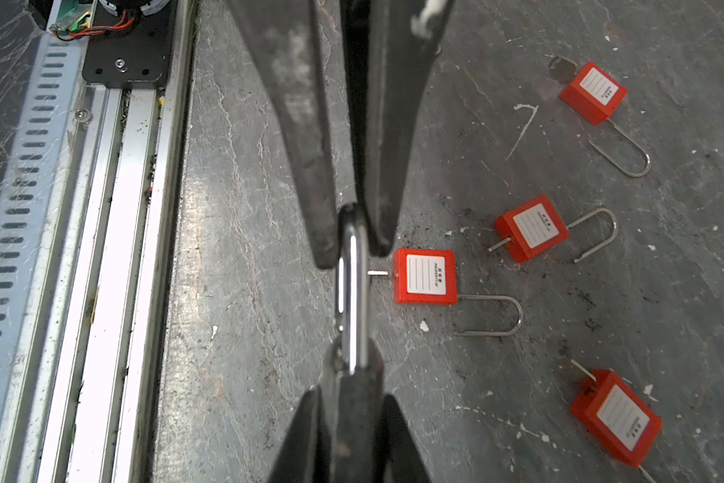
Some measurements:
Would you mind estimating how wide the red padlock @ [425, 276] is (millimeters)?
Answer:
Around 49 mm
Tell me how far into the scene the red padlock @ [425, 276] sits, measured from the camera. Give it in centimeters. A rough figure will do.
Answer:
Around 29 cm
